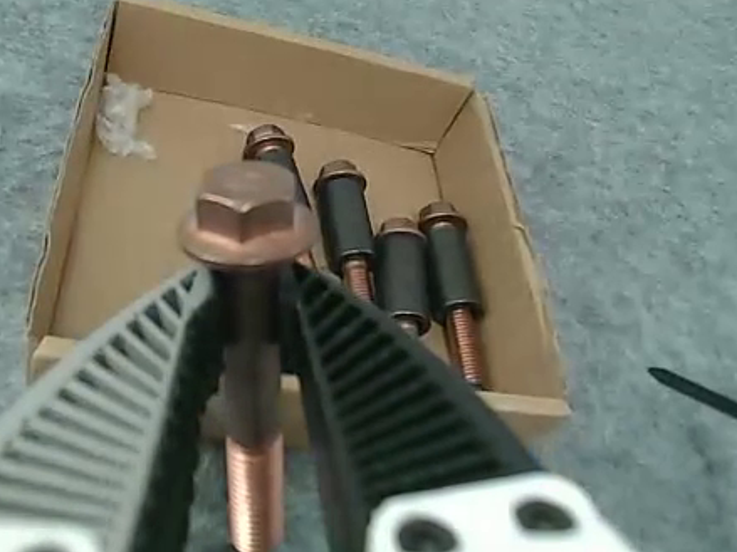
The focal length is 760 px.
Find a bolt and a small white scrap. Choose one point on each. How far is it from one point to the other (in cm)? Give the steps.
Bolt: pixel (250, 227), depth ≈ 10.9 cm
Small white scrap: pixel (123, 114), depth ≈ 28.5 cm
Offset across the image ≈ 7.1 cm
Depth offset = 28.5 − 10.9 = 17.6 cm
Total distance = √(offset across the image² + depth offset²) = √(7.1² + 17.6²) = 19.0 cm
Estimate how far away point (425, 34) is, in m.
0.424
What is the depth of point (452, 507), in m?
0.075
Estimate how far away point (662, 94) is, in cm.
45.4
